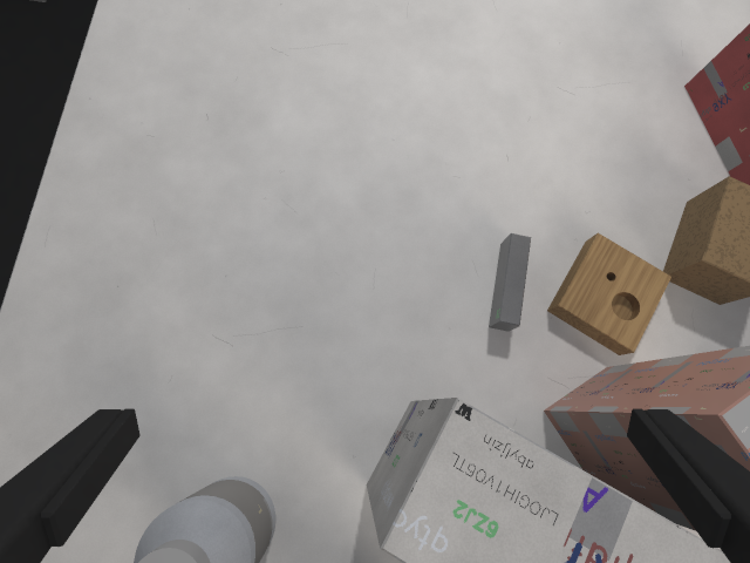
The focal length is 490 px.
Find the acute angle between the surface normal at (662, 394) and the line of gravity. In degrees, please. 90
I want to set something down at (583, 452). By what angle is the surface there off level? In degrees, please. 90
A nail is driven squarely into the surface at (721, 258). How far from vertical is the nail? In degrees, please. 0
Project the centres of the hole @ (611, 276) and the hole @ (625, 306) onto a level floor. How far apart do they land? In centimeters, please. 2
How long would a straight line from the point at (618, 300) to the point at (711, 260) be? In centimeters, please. 6
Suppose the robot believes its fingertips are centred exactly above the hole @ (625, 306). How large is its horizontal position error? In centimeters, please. 19
